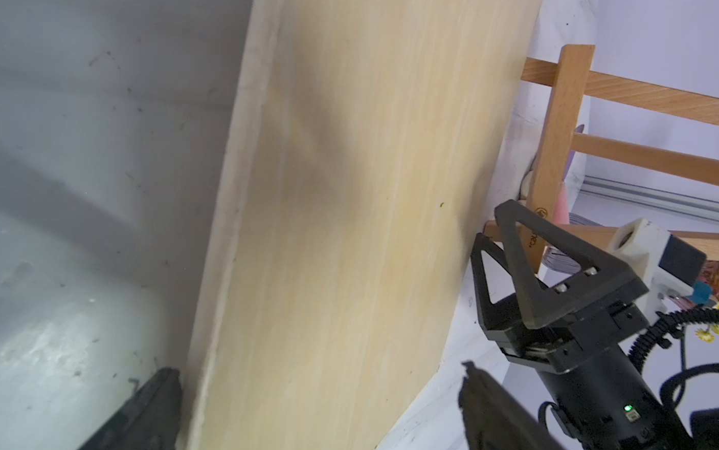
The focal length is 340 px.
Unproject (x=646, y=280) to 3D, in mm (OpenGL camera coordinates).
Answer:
(212, -37, -280)

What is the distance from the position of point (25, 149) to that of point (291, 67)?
0.069 metres

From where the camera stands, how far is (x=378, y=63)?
113 millimetres

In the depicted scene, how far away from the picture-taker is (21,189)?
0.261ft

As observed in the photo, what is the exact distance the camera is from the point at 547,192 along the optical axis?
336 millimetres

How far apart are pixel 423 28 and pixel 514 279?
0.182m

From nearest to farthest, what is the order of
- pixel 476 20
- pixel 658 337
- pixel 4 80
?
1. pixel 4 80
2. pixel 476 20
3. pixel 658 337

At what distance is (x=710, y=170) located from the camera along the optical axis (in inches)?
14.13

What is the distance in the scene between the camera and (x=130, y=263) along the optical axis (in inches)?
4.20

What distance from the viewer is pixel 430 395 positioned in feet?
1.325

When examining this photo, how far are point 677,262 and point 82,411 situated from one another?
0.375 metres

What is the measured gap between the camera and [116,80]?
87mm

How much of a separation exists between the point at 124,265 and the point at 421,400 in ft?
1.145

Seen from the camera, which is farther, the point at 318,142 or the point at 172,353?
the point at 172,353

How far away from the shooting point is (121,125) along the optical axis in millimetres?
92

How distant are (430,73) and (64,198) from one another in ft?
0.458

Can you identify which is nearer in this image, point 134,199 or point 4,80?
point 4,80

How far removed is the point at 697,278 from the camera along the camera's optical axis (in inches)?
11.18

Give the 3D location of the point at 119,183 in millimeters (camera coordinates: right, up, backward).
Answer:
(-72, 12, -96)

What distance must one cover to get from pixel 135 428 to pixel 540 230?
263 mm

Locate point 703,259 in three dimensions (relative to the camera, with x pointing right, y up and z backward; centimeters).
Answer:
(25.7, -2.3, -28.6)

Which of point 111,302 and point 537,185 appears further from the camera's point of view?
point 537,185

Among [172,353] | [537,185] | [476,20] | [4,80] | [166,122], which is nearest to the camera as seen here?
[4,80]
